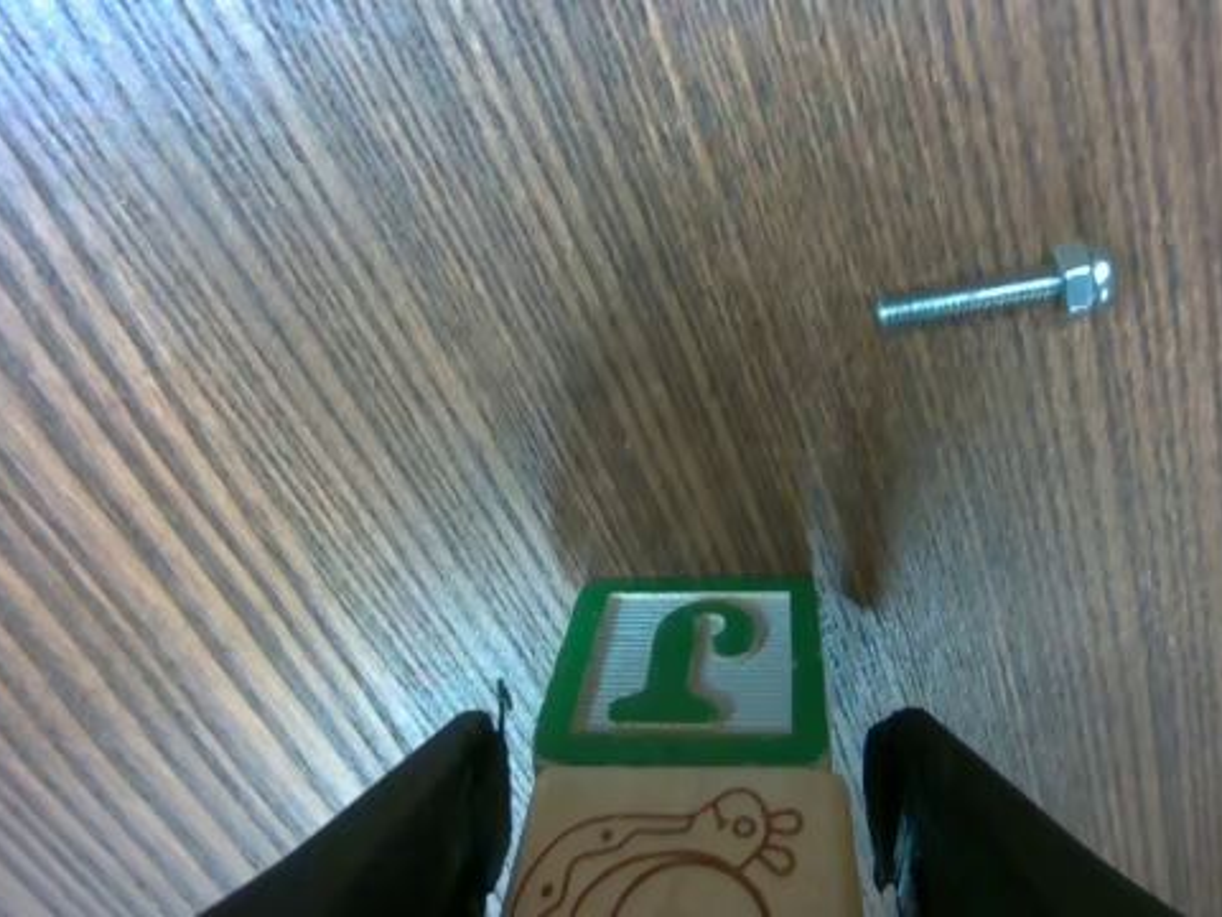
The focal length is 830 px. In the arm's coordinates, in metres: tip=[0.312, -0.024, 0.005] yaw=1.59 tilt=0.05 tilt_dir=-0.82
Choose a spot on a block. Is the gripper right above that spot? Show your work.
Block: pixel (658, 841)
Where the gripper would land: (699, 646)
Offset right in the image ≈ -0.002 m
Offset up in the image ≈ 0.010 m (measured in the arm's xy plane; from this camera angle, the point appears below the landing spot)
Image right, in the arm's axes = (cos(yaw), sin(yaw)) = (cos(1.59), sin(1.59)) = (-0.019, 1.000)
Image up, in the arm's axes = (-sin(yaw), cos(yaw)) = (-1.000, -0.019)
Move = offset right × image right + offset up × image up = -0.002 × (-0.019, 1.000) + 0.010 × (-1.000, -0.019) = (-0.010, -0.002) m
New position = tip + move = (0.312, -0.024) + (-0.010, -0.002) = (0.302, -0.026) m
Length of the move = √((-0.010)² + (-0.002)²) = 0.010 m
Lined up (within 0.02 m)? 0.010 < 0.02, so yes
